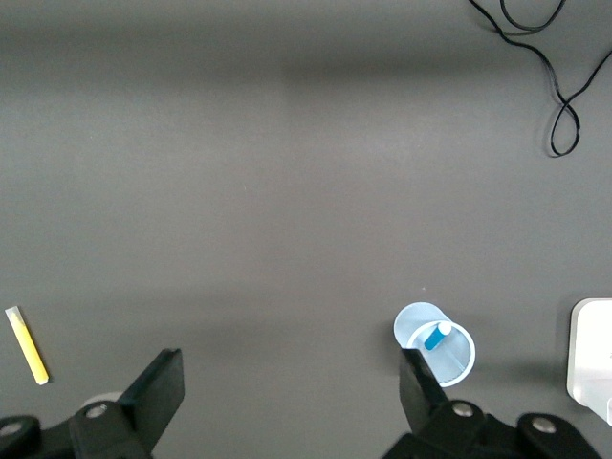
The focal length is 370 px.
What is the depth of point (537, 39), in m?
0.513
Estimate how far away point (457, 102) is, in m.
0.526
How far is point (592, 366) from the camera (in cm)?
55.7
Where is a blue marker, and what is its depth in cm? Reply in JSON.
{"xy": [435, 337], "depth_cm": 48.2}
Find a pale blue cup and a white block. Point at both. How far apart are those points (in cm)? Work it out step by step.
Pale blue cup: at (458, 361), depth ≈ 49.0 cm
White block: at (594, 359), depth ≈ 55.6 cm
Gap across the image ≈ 23.4 cm
Depth gap = 55.6 - 49.0 = 6.6 cm
Distance = √(gap across the image² + depth gap²) = √(23.4² + 6.6²) = 24.3 cm
